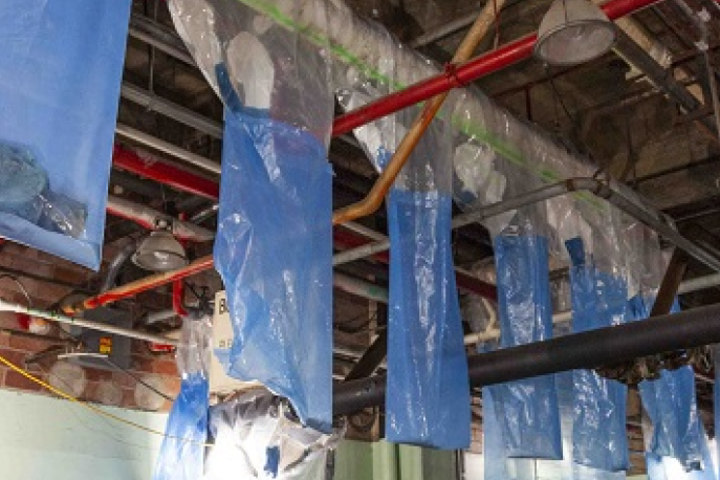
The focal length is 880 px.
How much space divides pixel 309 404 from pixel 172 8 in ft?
3.65

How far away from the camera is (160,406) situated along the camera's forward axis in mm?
5533

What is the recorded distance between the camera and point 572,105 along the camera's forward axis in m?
4.74

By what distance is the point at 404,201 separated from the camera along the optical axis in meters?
3.03

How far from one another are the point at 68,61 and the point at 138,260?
96.4 inches

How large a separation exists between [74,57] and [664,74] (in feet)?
7.09

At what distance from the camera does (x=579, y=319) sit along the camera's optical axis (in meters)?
3.90

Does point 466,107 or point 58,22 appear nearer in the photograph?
point 58,22

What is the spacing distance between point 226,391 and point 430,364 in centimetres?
244

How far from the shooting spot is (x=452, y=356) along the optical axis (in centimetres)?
296

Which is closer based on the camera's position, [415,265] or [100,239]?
[100,239]

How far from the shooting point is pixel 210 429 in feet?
16.3

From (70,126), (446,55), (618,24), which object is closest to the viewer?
(70,126)

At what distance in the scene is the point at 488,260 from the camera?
5.64m

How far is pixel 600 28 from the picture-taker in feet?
7.06

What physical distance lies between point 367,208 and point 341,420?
1705 millimetres

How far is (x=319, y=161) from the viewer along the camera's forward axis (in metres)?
2.54

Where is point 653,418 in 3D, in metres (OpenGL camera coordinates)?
(1.54, -0.93, -4.63)

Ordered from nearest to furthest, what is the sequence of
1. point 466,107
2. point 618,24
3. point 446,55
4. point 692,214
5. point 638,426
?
point 618,24
point 466,107
point 446,55
point 692,214
point 638,426

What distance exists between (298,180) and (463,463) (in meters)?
5.71

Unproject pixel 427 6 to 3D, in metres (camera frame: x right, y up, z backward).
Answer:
(0.30, 1.04, -3.90)

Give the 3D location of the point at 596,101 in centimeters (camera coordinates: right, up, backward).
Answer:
(126, 74, -468)

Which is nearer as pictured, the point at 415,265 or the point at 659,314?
the point at 415,265
